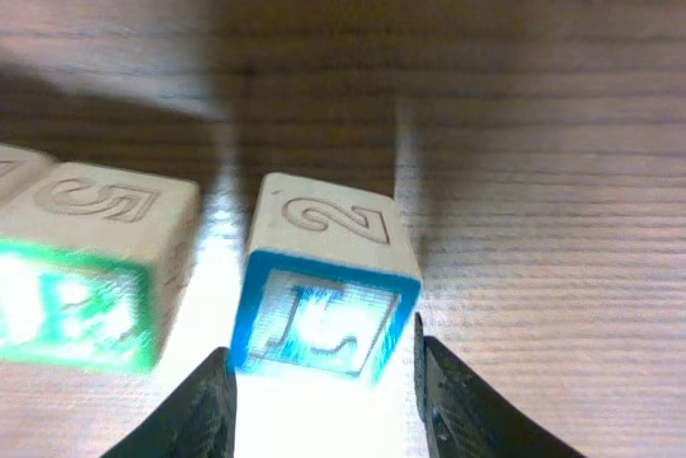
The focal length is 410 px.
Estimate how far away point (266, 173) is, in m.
0.092
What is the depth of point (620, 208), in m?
0.097
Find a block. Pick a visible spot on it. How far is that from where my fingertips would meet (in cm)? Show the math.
Where the fingertips would meet: pixel (315, 378), depth: about 9.5 cm
Block: pixel (333, 277), depth: about 7.0 cm
Forward = object depth - fingertip depth = 7.0 - 9.5 = -2.5 cm
Right of the fingertips: about 0.3 cm
Down from the fingertips: about -2.6 cm
Distance = sqrt(forward^2 + right^2 + down^2) = sqrt((-2.5)^2 + 0.3^2 + (-2.6)^2) = 3.6 cm
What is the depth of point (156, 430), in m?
0.061
